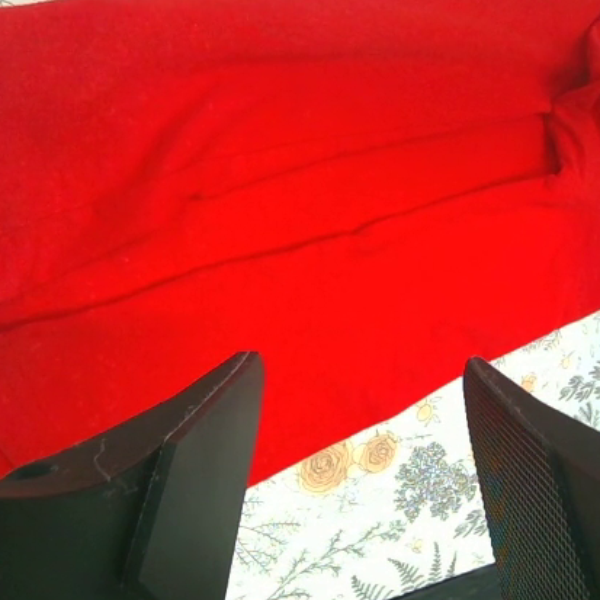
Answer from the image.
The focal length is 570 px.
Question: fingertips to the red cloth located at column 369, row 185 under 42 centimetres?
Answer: Yes.

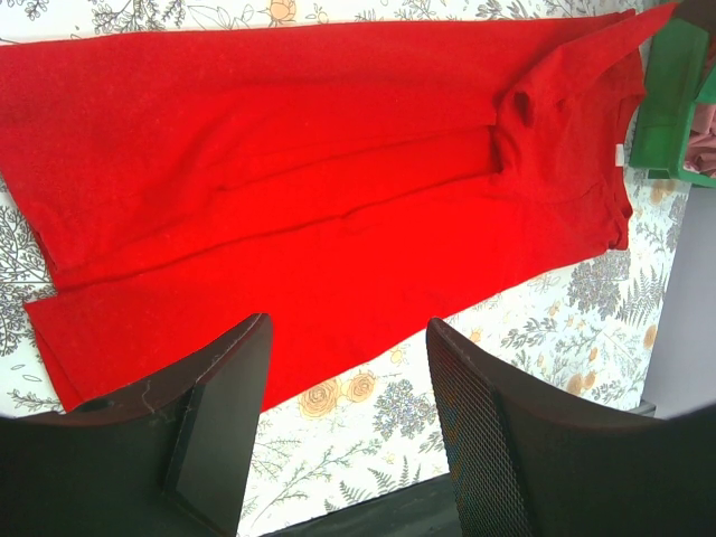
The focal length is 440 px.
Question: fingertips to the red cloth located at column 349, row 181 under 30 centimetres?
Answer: Yes.

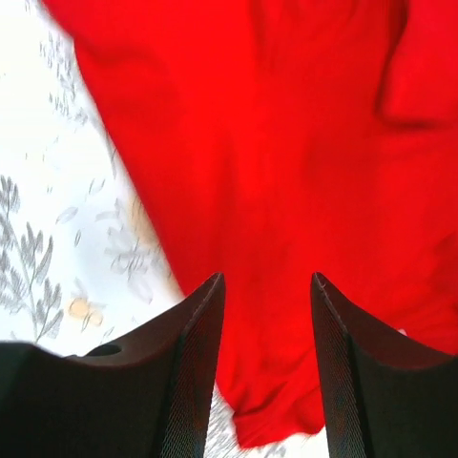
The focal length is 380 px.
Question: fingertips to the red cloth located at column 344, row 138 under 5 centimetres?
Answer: No.

